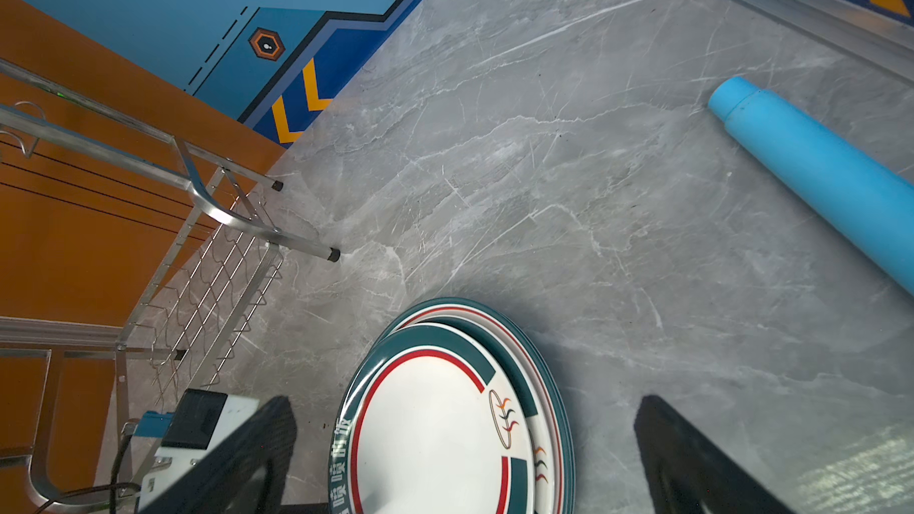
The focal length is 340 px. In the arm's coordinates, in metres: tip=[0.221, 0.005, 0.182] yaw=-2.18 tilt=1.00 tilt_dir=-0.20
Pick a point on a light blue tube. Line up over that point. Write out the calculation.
Light blue tube: pixel (833, 200)
Spot straight below the gripper: (600, 390)
Gap right in the picture ~ 0.138 m
Gap up in the picture ~ 0.088 m
Picture right, in the arm's axes = (cos(yaw), sin(yaw)) = (cos(-2.18), sin(-2.18)) = (-0.572, -0.820)
Picture up, in the arm's axes = (-sin(yaw), cos(yaw)) = (0.820, -0.572)
Move = gap right * picture right + gap up * picture up = 0.138 * (-0.572, -0.820) + 0.088 * (0.820, -0.572) = (-0.007, -0.163) m
New position = tip + move = (0.221, 0.005) + (-0.007, -0.163) = (0.214, -0.158) m
Distance to move = sqrt((-0.007)**2 + (-0.163)**2) = 0.163 m
Lined up before the move (within 0.02 m)? 0.163 >= 0.02, so no
